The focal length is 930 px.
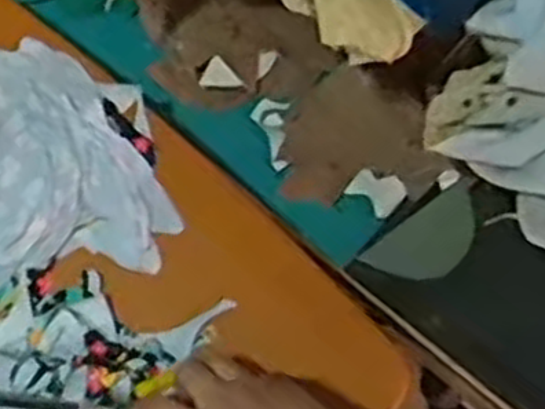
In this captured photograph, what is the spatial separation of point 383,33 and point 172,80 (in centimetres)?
29.4

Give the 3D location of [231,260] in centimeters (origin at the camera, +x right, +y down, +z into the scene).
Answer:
(-3.0, 4.0, 67.6)

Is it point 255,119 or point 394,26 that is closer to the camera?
point 394,26

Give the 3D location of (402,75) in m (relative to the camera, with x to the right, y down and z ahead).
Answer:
(0.107, -0.109, 0.803)

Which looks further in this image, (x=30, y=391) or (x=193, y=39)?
(x=193, y=39)

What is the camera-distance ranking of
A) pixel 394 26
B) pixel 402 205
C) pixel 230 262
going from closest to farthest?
1. pixel 394 26
2. pixel 230 262
3. pixel 402 205

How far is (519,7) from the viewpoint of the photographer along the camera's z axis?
1.762 feet

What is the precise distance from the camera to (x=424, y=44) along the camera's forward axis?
2.579 feet

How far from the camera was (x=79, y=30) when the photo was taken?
0.832 metres

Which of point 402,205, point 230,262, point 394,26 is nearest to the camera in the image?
point 394,26

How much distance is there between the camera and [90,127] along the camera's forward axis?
66.8cm

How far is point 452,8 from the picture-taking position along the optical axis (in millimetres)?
771

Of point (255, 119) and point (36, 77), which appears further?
point (255, 119)

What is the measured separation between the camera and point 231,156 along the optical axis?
31.63 inches

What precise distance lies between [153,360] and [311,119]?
0.932 ft

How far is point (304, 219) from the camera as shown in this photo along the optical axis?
79.6cm

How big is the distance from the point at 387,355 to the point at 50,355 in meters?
0.231

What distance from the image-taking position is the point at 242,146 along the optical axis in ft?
2.632

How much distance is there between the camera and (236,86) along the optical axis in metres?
0.801

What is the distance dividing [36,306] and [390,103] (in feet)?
1.157

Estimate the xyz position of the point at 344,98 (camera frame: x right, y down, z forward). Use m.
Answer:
(0.060, -0.091, 0.812)

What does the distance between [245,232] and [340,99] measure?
0.619ft

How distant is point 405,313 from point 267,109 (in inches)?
8.02
